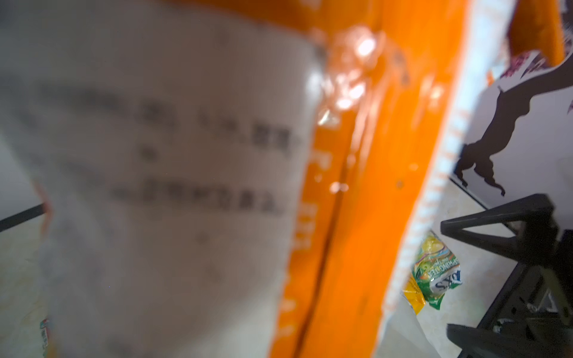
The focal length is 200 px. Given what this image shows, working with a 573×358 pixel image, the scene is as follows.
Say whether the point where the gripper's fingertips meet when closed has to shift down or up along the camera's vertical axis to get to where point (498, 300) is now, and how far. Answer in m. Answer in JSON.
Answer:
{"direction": "down", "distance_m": 0.210}

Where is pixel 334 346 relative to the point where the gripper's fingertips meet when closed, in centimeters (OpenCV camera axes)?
(1.6, 0.5, -2.6)

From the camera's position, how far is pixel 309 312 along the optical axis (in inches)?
2.47

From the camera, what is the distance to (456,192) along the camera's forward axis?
0.574 meters

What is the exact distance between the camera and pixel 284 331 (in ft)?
0.190

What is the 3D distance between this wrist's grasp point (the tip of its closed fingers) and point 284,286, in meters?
0.039

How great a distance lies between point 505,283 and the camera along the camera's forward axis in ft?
1.471

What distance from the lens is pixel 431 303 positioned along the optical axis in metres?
0.390

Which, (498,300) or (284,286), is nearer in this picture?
(284,286)

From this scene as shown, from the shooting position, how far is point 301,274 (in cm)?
6.1

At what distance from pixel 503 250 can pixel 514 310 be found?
38.4cm

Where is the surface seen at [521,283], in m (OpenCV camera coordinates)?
(0.518, 0.237, 0.448)

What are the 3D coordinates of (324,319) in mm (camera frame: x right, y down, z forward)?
(11, 45, 64)

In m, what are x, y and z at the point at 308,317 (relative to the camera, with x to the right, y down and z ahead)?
(0.006, 0.044, 0.064)

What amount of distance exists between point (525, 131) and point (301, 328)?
0.711 m

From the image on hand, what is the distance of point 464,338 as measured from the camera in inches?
5.54

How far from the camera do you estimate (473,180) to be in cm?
61.5

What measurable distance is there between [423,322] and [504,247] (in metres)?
0.300

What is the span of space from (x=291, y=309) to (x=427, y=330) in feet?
1.627

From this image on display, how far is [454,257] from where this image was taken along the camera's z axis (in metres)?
0.426

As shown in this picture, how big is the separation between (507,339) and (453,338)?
31mm

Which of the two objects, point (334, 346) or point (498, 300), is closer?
point (334, 346)
